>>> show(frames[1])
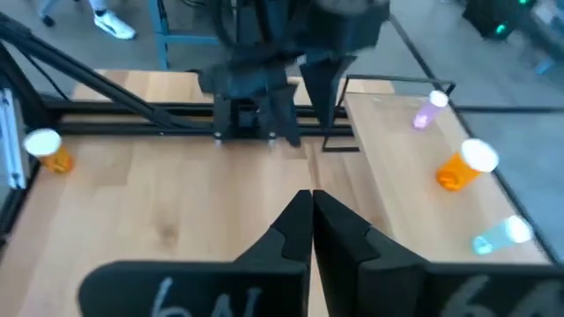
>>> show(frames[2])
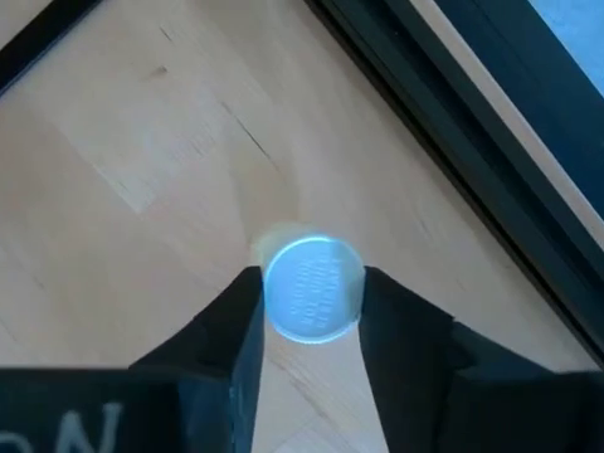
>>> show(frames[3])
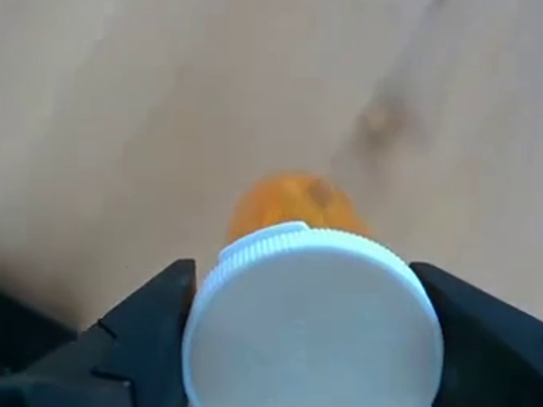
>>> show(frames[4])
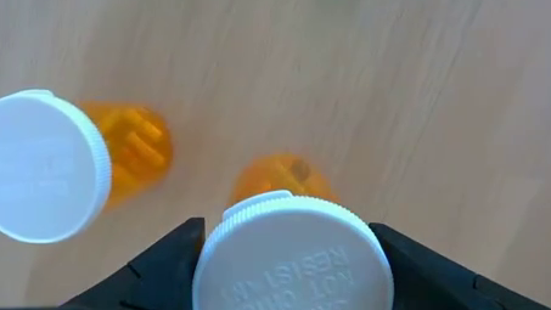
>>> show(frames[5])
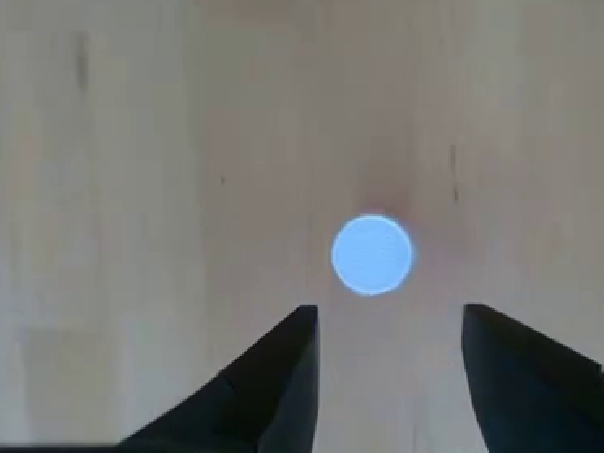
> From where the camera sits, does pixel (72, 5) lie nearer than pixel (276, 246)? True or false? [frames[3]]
False
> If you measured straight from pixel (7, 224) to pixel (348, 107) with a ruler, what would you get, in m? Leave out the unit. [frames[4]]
0.13
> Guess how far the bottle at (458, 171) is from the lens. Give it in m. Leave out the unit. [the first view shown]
0.38
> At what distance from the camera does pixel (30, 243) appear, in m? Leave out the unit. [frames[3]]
0.28
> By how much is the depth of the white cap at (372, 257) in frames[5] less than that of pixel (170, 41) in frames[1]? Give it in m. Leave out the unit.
1.71
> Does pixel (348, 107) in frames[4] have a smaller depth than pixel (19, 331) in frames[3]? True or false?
True
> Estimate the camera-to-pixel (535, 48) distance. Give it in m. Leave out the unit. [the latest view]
0.21
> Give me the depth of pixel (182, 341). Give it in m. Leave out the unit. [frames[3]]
0.09
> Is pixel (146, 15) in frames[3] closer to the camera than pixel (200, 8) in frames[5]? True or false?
False
